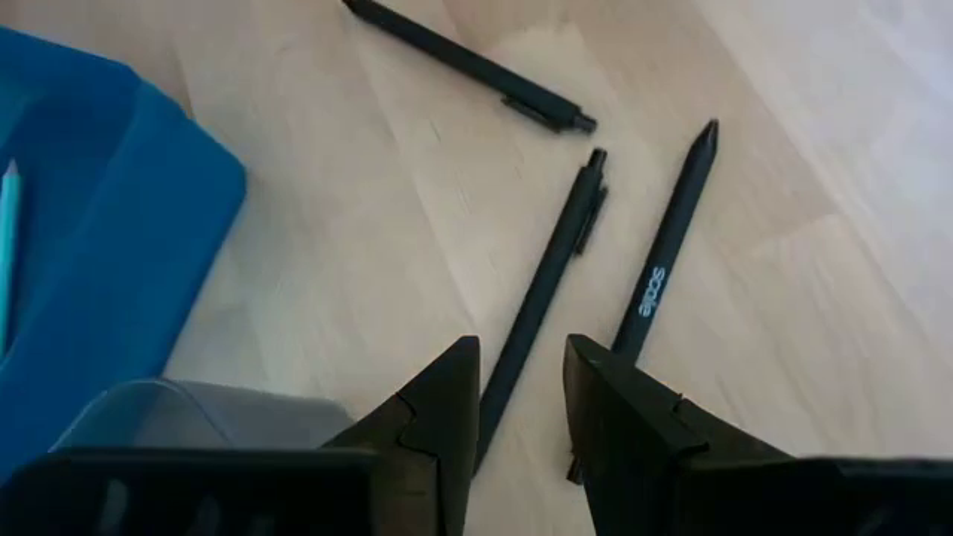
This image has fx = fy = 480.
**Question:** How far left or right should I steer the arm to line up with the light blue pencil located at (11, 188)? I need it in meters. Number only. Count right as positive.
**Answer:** -0.261

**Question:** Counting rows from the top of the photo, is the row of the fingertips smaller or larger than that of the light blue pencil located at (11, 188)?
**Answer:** larger

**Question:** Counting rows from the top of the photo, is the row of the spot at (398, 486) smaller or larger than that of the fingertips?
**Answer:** larger

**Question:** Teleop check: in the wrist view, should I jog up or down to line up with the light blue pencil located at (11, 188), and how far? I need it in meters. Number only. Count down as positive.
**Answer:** -0.011

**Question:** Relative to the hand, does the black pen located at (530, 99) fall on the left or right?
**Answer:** right

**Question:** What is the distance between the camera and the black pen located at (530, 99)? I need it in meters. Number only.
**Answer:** 0.202

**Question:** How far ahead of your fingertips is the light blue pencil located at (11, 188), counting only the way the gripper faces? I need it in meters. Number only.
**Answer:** 0.157

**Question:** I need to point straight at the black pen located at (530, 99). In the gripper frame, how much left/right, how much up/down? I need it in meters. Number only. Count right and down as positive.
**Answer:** 0.010, -0.055

